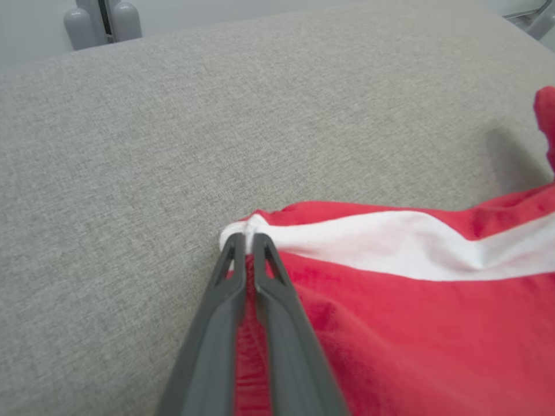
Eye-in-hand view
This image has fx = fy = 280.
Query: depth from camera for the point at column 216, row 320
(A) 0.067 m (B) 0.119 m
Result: A
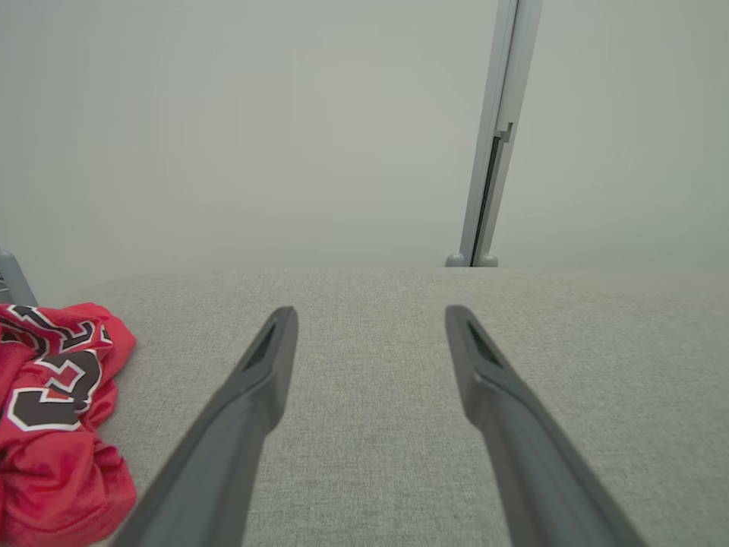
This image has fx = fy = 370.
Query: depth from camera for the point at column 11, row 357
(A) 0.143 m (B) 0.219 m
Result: B
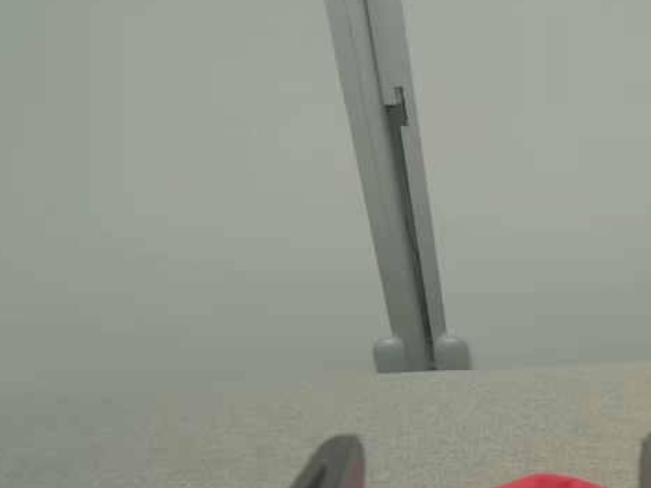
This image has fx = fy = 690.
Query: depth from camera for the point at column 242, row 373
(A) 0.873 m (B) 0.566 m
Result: A
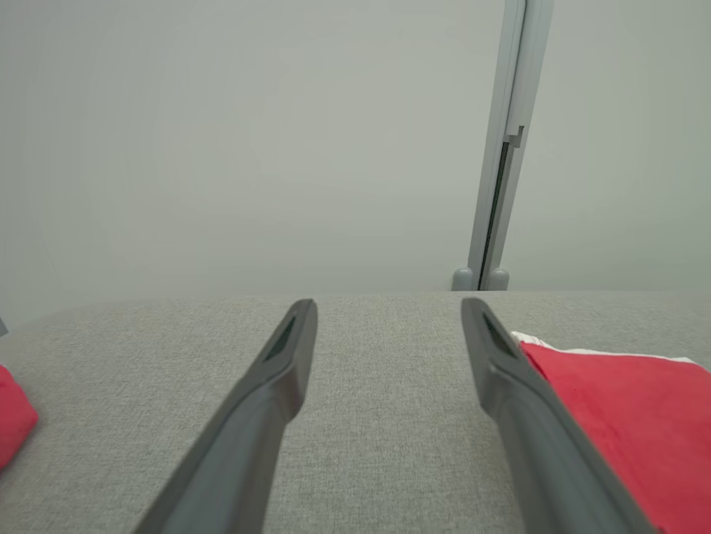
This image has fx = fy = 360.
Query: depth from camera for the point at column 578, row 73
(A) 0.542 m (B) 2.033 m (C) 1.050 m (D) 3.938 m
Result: A
